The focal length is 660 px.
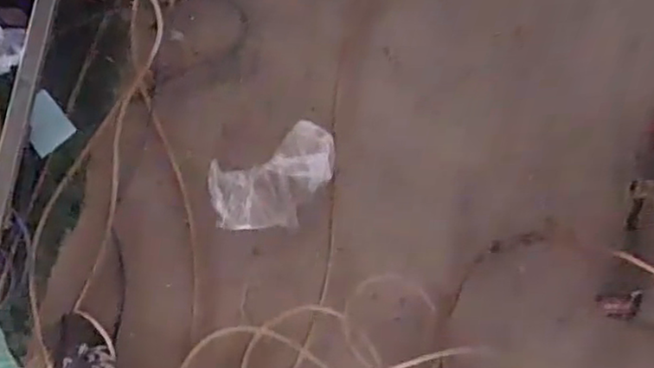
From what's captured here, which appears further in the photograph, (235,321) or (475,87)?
(475,87)

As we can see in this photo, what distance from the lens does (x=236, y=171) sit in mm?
1244

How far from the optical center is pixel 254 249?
1.244 meters

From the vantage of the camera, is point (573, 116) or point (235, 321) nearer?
point (235, 321)

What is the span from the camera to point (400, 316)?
1.330 m

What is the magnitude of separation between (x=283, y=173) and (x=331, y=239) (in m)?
0.160

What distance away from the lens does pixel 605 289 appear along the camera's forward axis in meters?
1.383

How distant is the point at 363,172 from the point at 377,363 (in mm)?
369

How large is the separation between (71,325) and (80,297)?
6.0cm

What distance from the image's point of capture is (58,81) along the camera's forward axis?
3.915 ft

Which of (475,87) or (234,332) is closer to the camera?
(234,332)

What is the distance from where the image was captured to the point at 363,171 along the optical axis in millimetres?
1330

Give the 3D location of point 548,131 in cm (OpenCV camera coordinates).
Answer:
(42.8, -10.1, 139.7)

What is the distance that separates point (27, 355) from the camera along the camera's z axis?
1.134 metres

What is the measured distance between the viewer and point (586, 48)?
1458 mm

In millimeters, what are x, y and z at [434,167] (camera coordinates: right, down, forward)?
(209, -31, 1370)

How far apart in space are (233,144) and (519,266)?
607 millimetres

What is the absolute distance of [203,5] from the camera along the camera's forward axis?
1288 mm

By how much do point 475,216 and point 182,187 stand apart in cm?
57.4

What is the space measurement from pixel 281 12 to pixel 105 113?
398 mm

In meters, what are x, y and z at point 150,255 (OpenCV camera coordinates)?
(-0.335, 0.134, 1.212)
